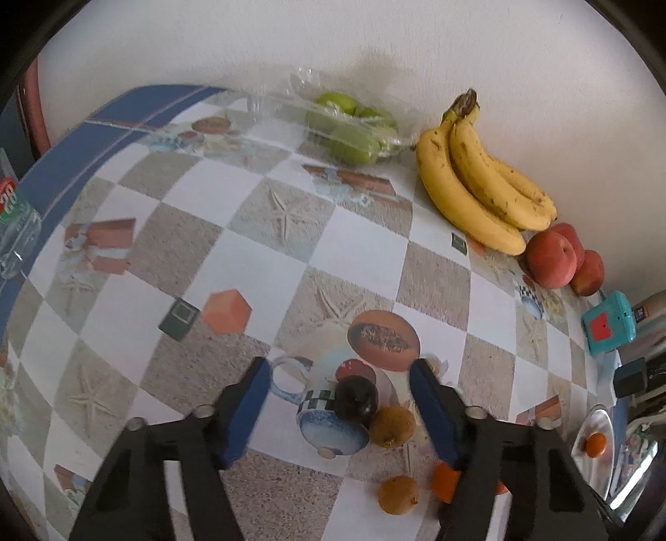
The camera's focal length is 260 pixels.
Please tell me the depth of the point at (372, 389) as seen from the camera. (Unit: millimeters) around 128 millimeters
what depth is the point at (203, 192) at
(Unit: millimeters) around 173 millimeters
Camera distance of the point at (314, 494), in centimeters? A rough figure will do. around 11 centimeters
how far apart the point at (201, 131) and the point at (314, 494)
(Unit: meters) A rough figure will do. around 0.34 meters
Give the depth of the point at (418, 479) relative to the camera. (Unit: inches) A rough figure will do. around 5 inches
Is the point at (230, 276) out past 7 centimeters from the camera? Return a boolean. true
